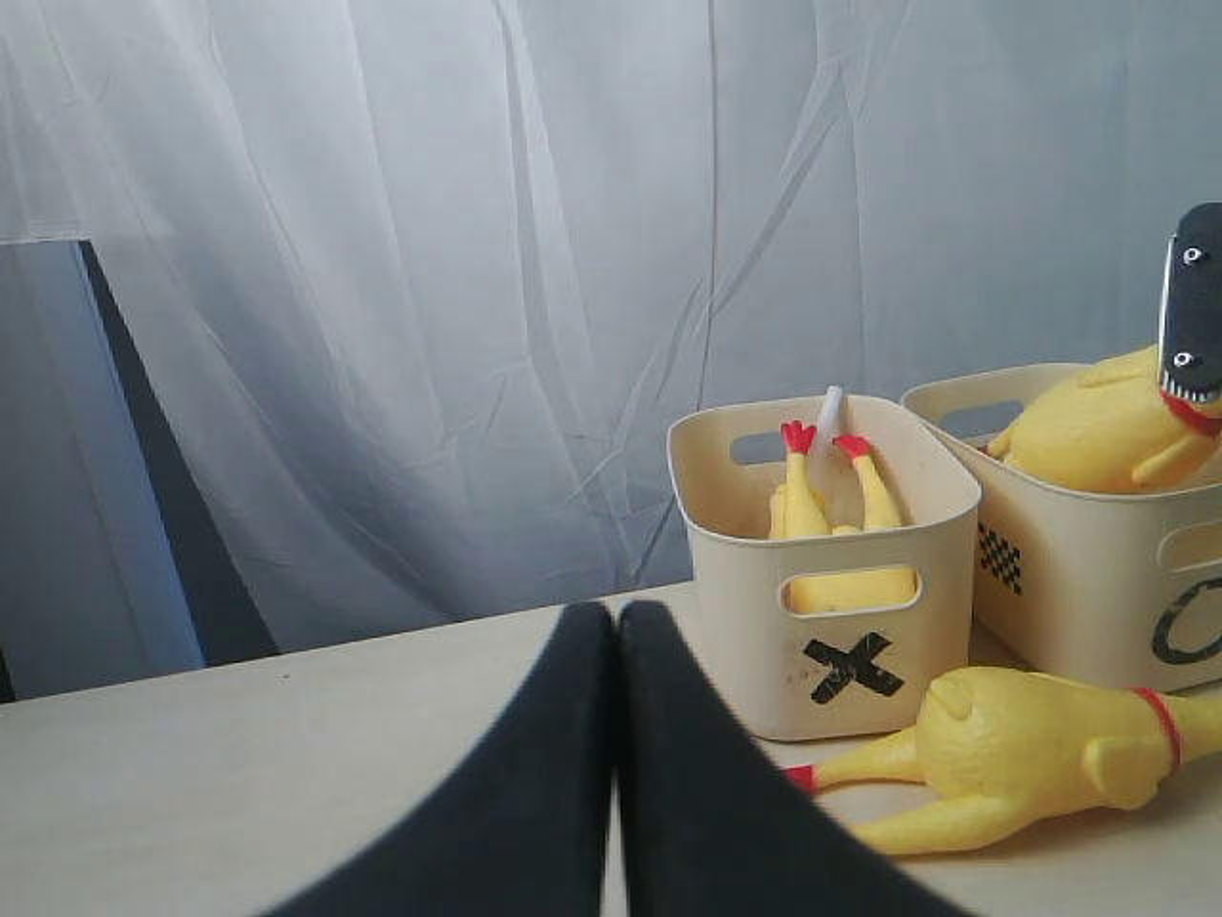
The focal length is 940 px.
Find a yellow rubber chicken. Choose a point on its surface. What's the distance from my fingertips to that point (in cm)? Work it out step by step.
Where the fingertips would meet: at (621, 666), depth ≈ 12.0 cm
Yellow rubber chicken: at (1104, 430), depth ≈ 54.0 cm
Forward = object depth − fingertip depth = 54.0 − 12.0 = 42.0 cm
Right of the fingertips ≈ 28.0 cm
Down from the fingertips ≈ -2.3 cm
Straight-line distance = √(forward² + right² + down²) = √(42.0² + 28.0² + (-2.3)²) = 50.5 cm
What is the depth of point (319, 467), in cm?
92.9
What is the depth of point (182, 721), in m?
0.676
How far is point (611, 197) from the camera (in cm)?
81.9
